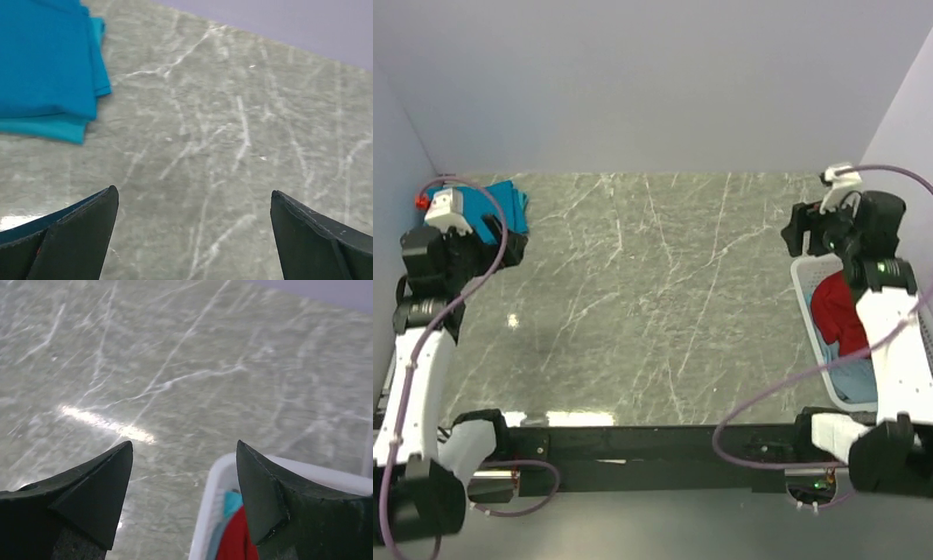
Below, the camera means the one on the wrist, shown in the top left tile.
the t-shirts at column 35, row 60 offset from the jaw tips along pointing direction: 22 centimeters
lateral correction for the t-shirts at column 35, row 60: left
